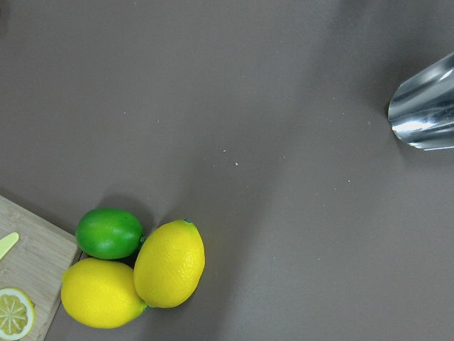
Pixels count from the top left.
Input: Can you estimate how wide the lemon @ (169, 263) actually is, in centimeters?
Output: 6.6
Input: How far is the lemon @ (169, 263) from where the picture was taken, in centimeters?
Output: 31.1
